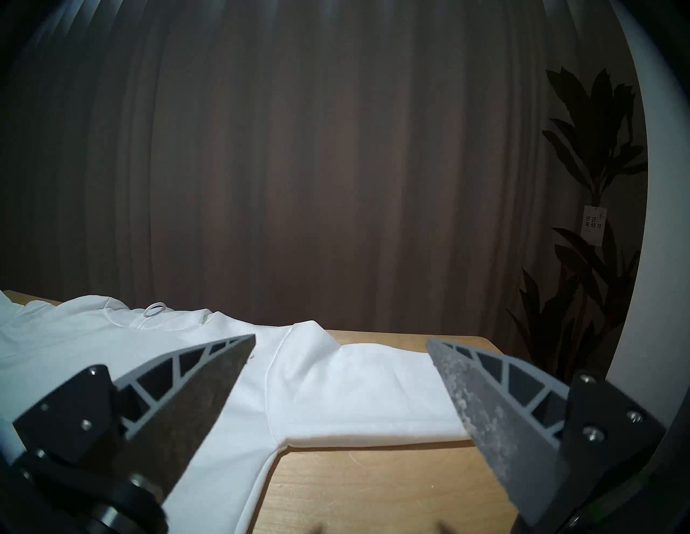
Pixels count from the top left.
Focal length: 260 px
Distance, the point at (x=311, y=270) to the point at (x=342, y=65) (cm)? Approximately 79.7 centimetres
Which of the point at (x=556, y=81) and the point at (x=213, y=38) is the camera farther from? The point at (x=213, y=38)
What distance separates the point at (x=360, y=119) from the point at (x=556, y=81) (cm)? Approximately 70.3 centimetres
Give the 3D distance separating the point at (x=202, y=422) and the point at (x=213, y=38). In cm, please. Approximately 133.2 centimetres
